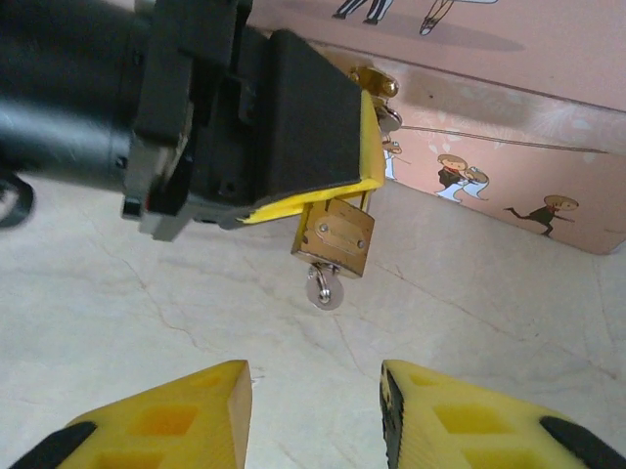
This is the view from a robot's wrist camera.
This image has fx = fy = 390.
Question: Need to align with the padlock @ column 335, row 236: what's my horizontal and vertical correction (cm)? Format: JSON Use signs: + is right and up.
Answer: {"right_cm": 0.8, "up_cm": 0.6}

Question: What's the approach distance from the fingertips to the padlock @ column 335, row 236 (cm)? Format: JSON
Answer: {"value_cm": 6.5}

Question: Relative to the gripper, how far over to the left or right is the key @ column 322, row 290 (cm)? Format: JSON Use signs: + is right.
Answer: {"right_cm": 0.4}

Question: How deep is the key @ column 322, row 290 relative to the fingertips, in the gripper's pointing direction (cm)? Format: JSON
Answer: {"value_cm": 5.7}

